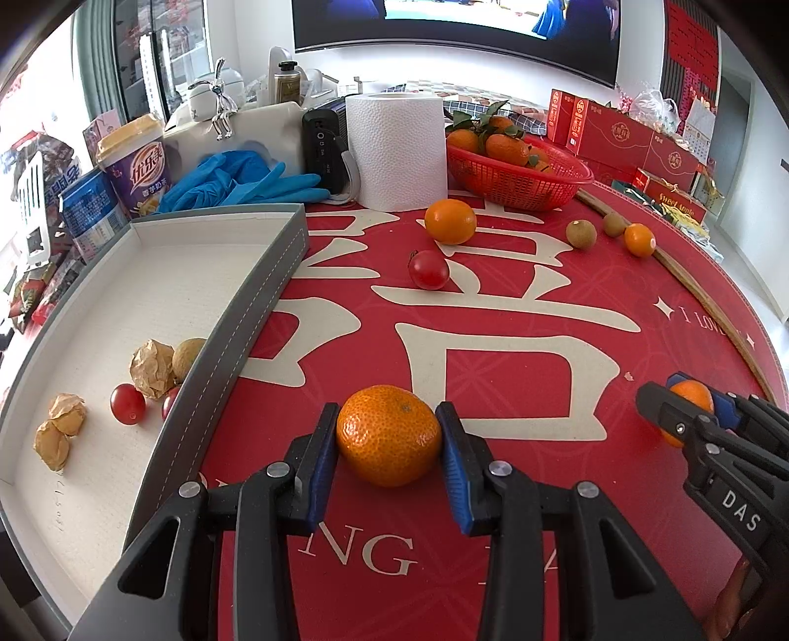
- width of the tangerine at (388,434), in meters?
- 0.034m or so.
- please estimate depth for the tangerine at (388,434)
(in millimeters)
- Approximately 92mm.
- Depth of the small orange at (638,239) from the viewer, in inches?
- Looks like 7.8in.
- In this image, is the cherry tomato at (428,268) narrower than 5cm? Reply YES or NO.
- YES
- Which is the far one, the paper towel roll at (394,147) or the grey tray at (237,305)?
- The paper towel roll is more distant.
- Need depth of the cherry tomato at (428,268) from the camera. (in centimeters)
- About 16.7cm.
